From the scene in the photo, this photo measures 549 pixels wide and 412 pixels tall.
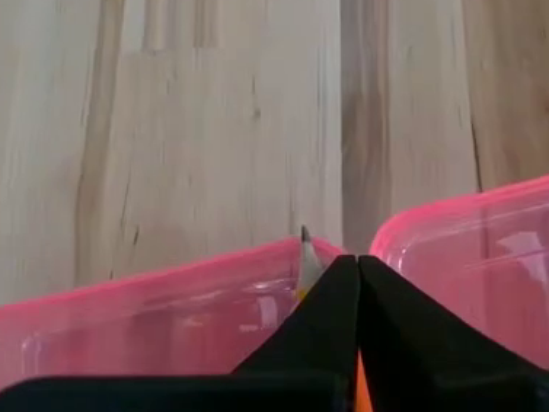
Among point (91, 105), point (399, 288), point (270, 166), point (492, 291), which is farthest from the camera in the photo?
point (91, 105)

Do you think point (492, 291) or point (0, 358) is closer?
point (492, 291)

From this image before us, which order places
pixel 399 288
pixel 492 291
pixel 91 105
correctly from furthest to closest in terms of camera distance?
pixel 91 105 → pixel 492 291 → pixel 399 288

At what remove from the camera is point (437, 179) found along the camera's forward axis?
0.483ft

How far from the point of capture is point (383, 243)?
14.7cm

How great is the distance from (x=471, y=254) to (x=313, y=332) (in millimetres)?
91

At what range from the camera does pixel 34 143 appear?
184 millimetres

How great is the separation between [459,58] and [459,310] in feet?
0.272

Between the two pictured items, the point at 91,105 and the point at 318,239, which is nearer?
the point at 318,239

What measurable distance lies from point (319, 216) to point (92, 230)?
8.1 cm

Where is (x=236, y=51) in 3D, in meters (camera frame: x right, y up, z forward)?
(-0.013, 0.056, 0.172)

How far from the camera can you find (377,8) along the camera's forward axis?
0.534 feet

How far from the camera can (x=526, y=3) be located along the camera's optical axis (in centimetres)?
15.1

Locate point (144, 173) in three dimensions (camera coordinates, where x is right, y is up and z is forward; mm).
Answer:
(-45, 11, 171)

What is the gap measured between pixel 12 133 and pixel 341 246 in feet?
0.437

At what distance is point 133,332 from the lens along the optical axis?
163 millimetres

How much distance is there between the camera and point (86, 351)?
165 mm

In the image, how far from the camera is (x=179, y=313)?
0.524 feet

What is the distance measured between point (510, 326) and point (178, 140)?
0.125 meters

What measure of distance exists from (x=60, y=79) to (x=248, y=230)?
3.84 inches

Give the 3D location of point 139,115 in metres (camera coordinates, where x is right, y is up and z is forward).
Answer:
(-0.049, 0.033, 0.176)

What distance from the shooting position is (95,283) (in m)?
0.168

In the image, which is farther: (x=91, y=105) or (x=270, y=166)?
(x=91, y=105)
